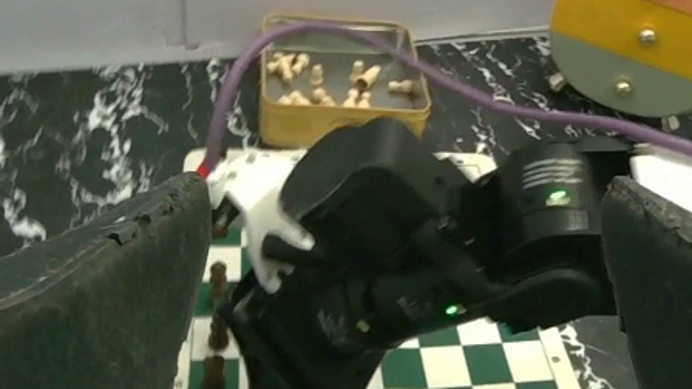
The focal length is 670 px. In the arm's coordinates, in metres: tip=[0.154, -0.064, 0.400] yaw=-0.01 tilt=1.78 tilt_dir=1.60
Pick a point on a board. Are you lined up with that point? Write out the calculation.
Board: at (473, 382)
Where the gripper would land if lowered straight down: below the picture
Gap right in the picture ≈ 0.130 m
Gap up in the picture ≈ 0.186 m
Picture right, in the arm's axes = (cos(yaw), sin(yaw)) = (cos(-0.01), sin(-0.01)) = (1.000, -0.010)
Picture up, in the arm's axes = (-sin(yaw), cos(yaw)) = (0.010, 1.000)
Move = gap right × picture right + gap up × picture up = 0.130 × (1.000, -0.010) + 0.186 × (0.010, 1.000) = (0.132, 0.185) m
Goal = tip + move = (0.154, -0.064) + (0.132, 0.185) = (0.286, 0.121) m
Length of the move = √(0.132² + 0.185²) = 0.227 m
Lined up (within 0.02 m)? 0.227 ≥ 0.02, so no
